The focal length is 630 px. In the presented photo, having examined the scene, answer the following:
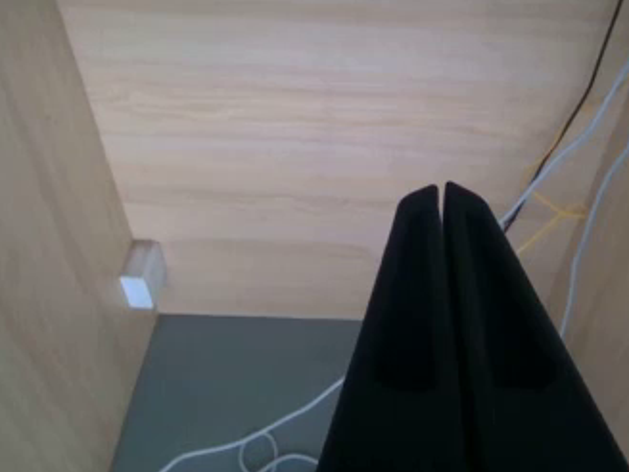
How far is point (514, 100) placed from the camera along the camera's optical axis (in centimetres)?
82.5

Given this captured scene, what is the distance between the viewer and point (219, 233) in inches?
41.54

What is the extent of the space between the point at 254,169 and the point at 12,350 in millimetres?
387

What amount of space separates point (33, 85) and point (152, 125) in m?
0.180

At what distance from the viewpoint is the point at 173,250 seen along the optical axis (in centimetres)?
108.8

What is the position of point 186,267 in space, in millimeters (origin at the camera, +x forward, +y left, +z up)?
(1119, 219, -56)

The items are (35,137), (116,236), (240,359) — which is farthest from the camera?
(240,359)

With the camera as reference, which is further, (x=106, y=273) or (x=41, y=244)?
(x=106, y=273)

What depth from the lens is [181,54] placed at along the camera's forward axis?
0.825m

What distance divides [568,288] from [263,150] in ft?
1.724

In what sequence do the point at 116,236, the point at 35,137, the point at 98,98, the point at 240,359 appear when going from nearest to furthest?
the point at 35,137, the point at 98,98, the point at 116,236, the point at 240,359

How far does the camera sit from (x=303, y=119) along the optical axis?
884mm

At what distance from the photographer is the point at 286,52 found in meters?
0.813

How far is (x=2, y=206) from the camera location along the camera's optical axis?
2.348 feet

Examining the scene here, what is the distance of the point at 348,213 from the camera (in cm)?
100.2

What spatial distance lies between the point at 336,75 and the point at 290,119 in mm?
97

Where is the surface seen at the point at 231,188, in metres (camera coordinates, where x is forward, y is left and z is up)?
(0.983, 0.128, 0.069)

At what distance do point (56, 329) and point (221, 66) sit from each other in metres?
0.392

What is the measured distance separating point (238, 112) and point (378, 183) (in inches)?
8.99

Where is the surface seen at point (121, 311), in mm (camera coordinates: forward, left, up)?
(1034, 300, -120)

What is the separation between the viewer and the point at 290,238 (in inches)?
41.43

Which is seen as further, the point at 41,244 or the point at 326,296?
the point at 326,296

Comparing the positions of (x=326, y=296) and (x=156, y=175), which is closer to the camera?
(x=156, y=175)
